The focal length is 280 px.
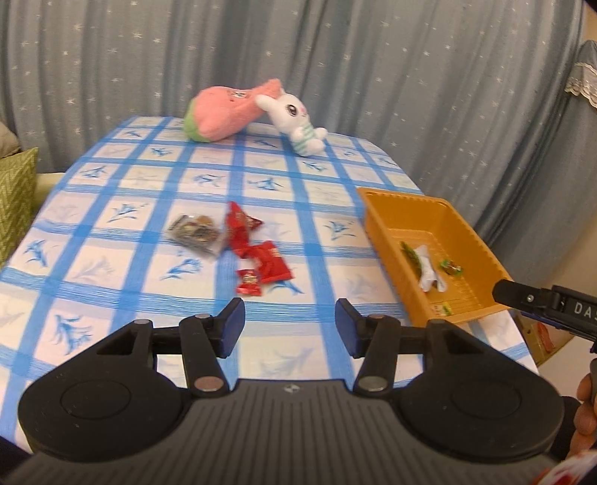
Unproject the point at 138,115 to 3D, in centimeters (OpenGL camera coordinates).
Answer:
(-52.0, 41.3, -73.5)

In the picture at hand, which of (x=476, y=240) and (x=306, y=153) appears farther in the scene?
(x=306, y=153)

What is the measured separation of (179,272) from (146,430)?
0.311 m

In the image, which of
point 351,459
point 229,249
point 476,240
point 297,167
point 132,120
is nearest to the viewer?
point 351,459

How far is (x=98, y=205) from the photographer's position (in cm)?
37.7

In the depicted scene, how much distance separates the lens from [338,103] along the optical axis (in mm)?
796

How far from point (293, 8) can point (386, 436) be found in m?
0.857

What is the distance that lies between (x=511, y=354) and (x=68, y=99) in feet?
4.303

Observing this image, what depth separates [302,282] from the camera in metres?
0.363

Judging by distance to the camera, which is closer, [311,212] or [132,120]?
[311,212]

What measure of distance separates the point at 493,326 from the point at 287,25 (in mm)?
846

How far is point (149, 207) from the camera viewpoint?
1.324ft

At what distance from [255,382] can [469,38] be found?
1218 mm

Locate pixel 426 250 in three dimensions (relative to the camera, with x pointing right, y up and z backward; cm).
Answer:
(21.6, -1.5, -43.7)

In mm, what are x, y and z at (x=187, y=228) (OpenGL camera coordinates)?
(-151, 19, -361)

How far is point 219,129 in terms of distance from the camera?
55.9 cm

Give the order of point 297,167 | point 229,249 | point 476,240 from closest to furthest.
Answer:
point 229,249 → point 476,240 → point 297,167

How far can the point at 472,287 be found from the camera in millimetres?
411

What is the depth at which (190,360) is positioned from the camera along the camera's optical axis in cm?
7.0

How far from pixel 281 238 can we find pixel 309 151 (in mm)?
302

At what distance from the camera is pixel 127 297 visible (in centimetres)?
27.8

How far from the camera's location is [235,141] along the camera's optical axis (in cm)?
65.6

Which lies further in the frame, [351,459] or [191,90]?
[191,90]
